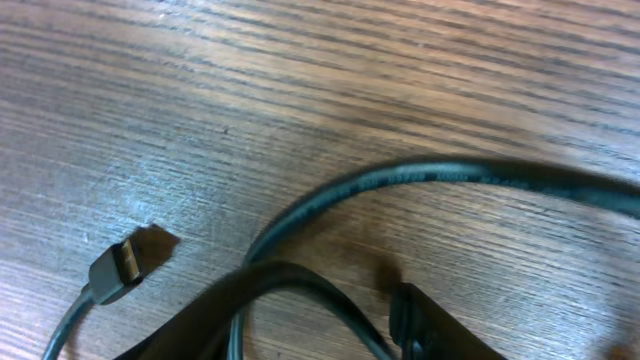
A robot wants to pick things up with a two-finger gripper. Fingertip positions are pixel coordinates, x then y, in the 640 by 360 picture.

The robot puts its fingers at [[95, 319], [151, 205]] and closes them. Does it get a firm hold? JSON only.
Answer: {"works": false, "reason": "slips"}

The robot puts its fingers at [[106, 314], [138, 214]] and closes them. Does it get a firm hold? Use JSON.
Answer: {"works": false, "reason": "slips"}

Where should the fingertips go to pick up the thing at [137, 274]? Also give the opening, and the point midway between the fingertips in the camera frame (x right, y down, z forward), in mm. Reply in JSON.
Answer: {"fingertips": [[81, 229], [159, 306]], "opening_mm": 39, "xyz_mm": [-70, 32, 116]}

